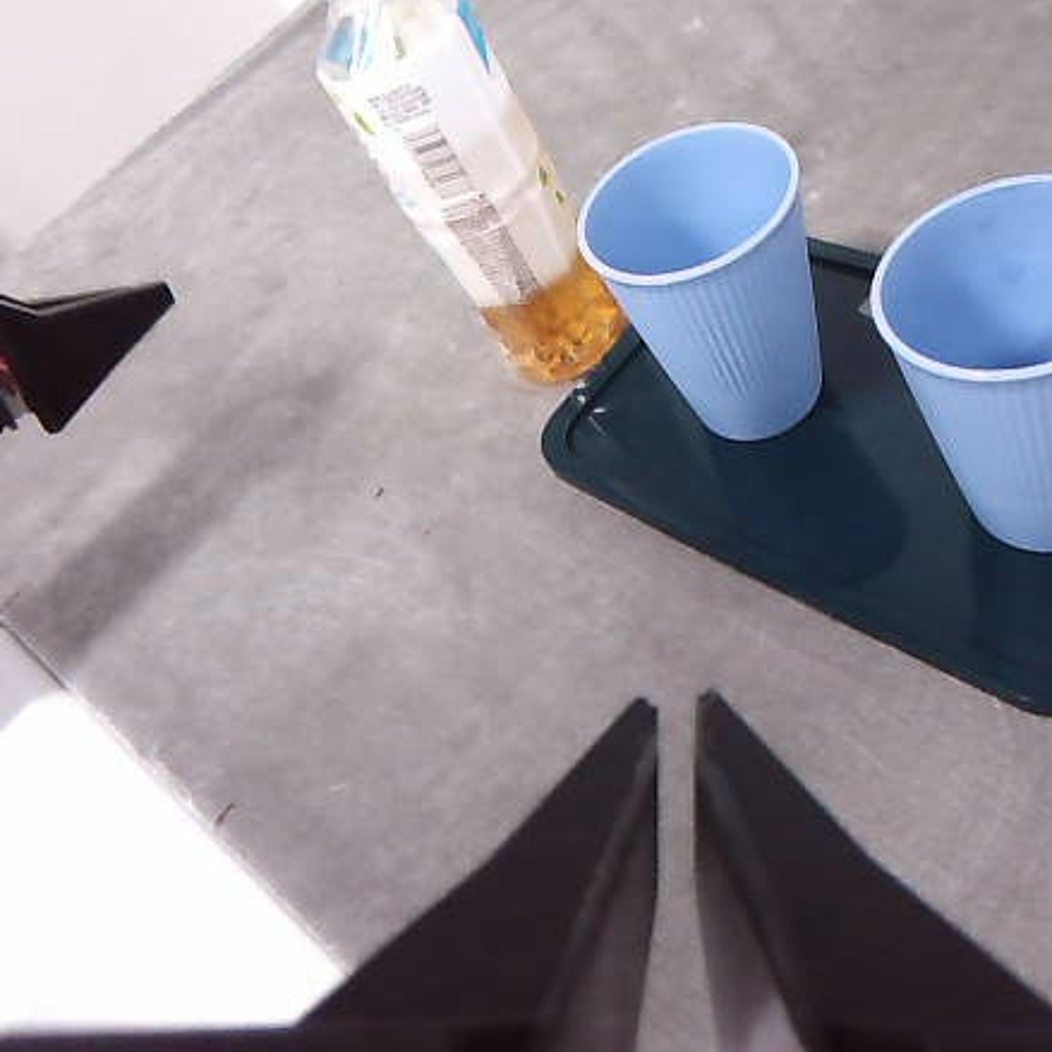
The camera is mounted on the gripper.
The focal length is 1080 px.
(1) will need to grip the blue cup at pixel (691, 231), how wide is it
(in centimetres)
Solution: roughly 7.2 cm
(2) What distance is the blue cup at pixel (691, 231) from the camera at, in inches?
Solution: About 17.0 in.
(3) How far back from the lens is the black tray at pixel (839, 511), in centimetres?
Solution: Its depth is about 41.6 cm.
